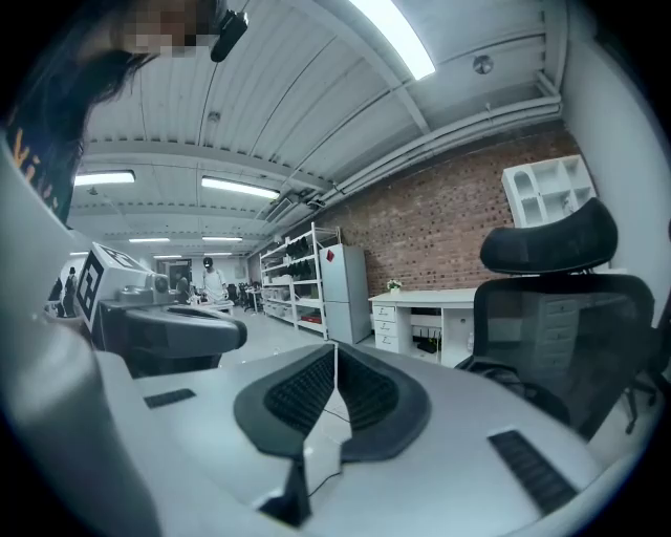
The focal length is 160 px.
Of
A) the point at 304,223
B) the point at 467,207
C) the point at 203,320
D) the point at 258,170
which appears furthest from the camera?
the point at 304,223

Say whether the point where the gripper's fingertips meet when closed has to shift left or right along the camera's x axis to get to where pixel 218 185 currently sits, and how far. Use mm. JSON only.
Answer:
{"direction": "left", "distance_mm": 1546}

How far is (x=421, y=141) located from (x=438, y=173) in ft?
1.592

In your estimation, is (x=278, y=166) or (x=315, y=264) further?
(x=315, y=264)

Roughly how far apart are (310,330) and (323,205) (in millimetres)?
2463

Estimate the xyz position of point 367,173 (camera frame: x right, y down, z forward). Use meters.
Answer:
(0.450, -1.297, 2.028)

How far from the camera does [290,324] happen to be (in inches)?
135.47

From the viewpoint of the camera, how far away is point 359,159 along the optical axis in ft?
7.275

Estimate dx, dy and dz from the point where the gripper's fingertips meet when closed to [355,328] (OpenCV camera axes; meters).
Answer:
(0.300, 0.877, 2.071)

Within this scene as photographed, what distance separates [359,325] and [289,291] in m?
1.795

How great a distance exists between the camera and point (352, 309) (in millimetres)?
2177

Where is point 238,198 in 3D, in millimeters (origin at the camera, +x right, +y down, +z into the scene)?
(-1987, -1352, 2778)

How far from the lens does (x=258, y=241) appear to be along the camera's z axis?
487.1cm

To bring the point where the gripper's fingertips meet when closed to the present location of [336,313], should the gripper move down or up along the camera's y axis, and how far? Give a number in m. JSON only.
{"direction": "down", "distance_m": 0.671}

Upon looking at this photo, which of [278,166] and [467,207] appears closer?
[467,207]

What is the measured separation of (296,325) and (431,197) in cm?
323.4

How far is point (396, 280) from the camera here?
217.8cm

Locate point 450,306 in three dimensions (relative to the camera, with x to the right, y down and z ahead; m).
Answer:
(1.039, 0.381, 1.218)

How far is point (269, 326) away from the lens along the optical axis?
3.384 meters

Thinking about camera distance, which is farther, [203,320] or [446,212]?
[446,212]

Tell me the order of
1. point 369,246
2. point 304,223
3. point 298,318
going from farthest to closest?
point 304,223, point 298,318, point 369,246

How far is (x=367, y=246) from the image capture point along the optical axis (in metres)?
2.516

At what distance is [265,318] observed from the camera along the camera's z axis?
416.5cm

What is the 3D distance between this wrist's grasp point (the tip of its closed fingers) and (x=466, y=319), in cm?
205.0

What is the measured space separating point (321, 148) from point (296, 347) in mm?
2957

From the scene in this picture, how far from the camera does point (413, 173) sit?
6.157 feet

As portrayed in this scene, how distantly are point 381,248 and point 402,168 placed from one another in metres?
1.219
